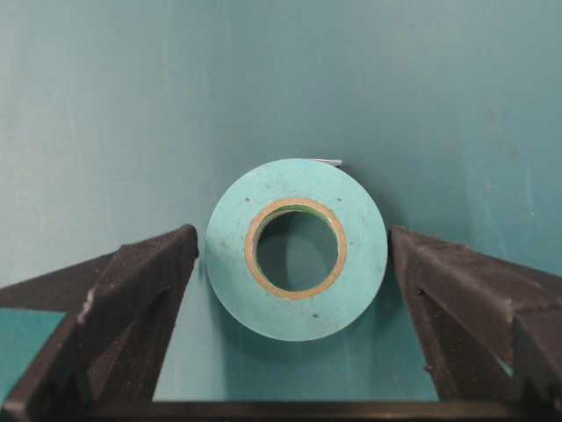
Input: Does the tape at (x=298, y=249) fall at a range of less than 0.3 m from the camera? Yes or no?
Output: yes
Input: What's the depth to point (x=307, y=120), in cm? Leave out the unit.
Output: 18.4
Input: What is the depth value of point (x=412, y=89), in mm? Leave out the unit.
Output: 183
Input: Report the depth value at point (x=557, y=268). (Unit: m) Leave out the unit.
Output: 0.170
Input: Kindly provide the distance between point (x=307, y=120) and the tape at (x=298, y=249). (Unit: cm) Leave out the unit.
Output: 4.2
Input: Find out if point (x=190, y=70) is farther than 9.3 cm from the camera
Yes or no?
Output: yes
